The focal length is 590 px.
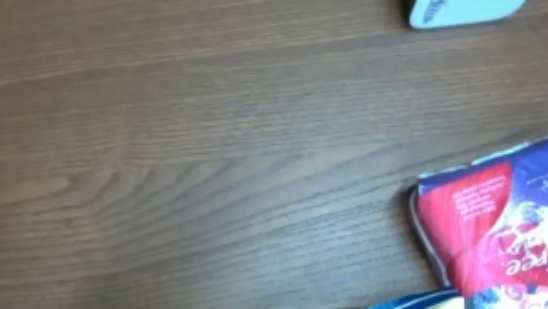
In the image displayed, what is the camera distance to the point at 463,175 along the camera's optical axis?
43.4cm

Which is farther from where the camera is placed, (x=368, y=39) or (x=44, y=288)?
(x=368, y=39)

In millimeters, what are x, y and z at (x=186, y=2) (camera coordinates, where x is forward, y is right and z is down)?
(512, -77, -130)

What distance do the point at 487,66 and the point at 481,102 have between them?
0.105ft

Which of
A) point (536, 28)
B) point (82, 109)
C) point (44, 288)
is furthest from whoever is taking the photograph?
point (536, 28)

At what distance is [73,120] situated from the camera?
0.48m

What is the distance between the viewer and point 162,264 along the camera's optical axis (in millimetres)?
454

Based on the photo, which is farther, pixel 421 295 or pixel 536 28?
pixel 536 28

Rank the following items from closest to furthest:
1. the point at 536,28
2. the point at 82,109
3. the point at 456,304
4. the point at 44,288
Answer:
the point at 456,304 → the point at 44,288 → the point at 82,109 → the point at 536,28

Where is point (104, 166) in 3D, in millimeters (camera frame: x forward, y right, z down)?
(471, -139, 10)

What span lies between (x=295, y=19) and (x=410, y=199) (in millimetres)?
180

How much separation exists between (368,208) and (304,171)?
5.7cm

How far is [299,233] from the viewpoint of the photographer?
46.8 centimetres

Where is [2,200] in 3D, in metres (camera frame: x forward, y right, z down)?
(0.458, -0.222, 0.037)

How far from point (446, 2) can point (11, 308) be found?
414mm

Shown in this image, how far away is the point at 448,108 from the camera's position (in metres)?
0.50

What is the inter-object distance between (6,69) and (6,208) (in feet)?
0.40

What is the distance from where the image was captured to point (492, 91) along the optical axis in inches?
20.00

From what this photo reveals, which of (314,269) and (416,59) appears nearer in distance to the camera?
(314,269)

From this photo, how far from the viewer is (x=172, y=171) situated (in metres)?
0.47

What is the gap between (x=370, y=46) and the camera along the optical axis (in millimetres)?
512

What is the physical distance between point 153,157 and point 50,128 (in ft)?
0.30

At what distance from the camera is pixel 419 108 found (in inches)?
19.72
